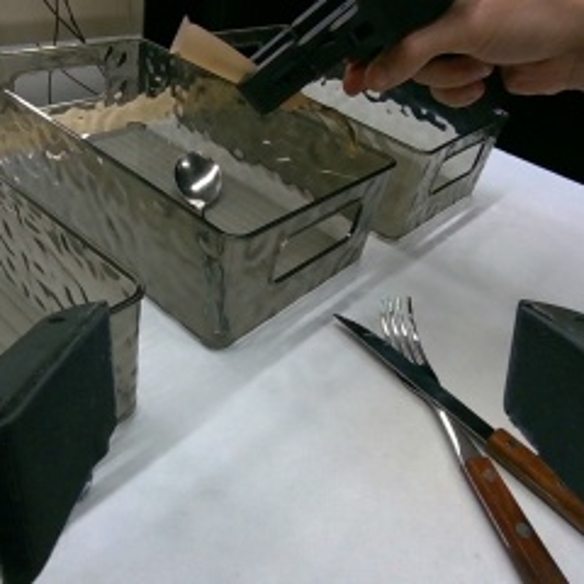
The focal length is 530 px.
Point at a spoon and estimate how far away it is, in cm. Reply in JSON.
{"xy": [195, 171], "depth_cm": 38.9}
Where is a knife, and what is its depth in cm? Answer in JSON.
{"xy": [519, 458], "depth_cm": 25.3}
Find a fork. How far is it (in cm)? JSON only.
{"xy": [397, 322], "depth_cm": 33.2}
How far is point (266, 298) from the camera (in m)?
0.296
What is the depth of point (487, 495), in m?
0.237
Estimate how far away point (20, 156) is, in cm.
34.6
